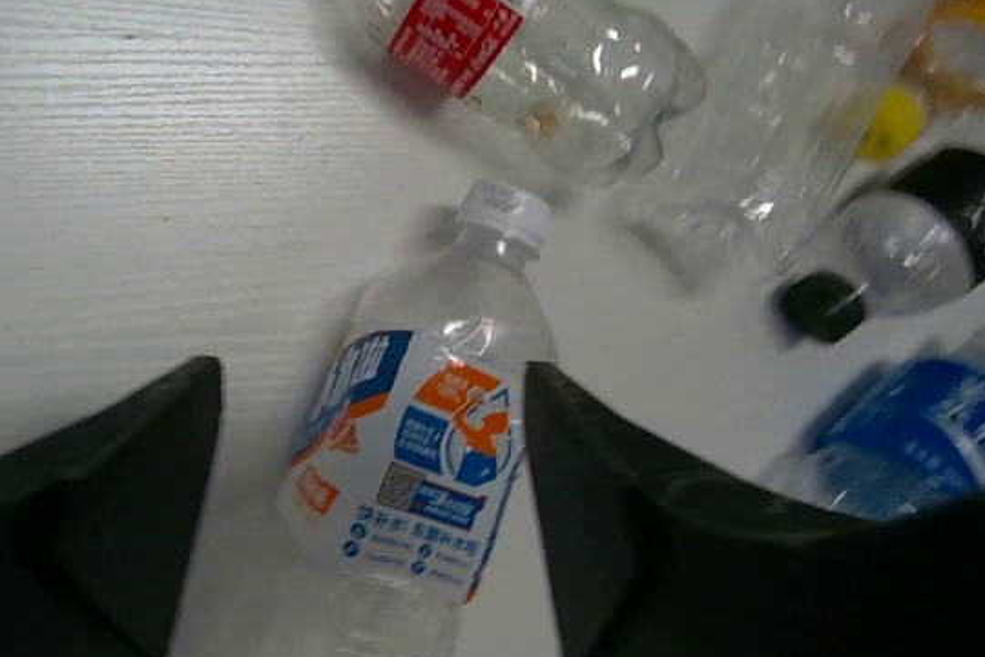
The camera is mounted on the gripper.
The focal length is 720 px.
Question: From the camera's view, to reach the white cap @ (495,205), which way must the black cap @ (823,309) travel horizontally?
[A] left [B] right
Answer: [A]

Question: In the image, should the red label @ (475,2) move up or down to reach the white cap @ (495,205)?
[A] up [B] down
Answer: [B]

Question: Tell me if the fingertips are on the left or right side of the red label as seen in the image.
[A] left [B] right
Answer: [A]

Question: In screen terms, is the black cap @ (823,309) up or down from the white cap @ (495,205)?
[A] down [B] up
Answer: [A]

Question: When the red label is the comparison point, does the black cap @ (823,309) sit farther from the camera or closer to it?
[A] farther [B] closer
Answer: [A]

